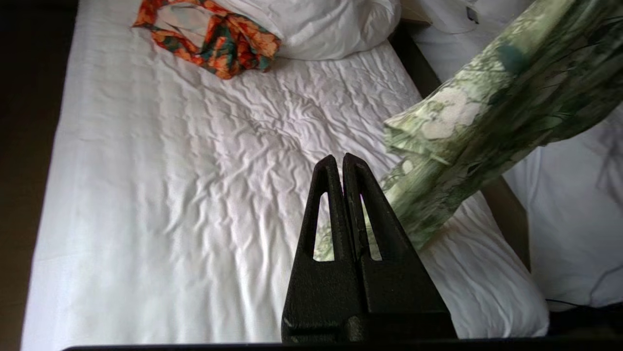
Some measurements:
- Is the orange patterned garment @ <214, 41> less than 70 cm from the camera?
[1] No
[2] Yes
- 1
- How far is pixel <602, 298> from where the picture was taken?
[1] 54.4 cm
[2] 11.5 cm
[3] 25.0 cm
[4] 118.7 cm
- 4
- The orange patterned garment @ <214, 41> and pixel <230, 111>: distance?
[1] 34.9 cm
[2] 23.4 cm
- 2
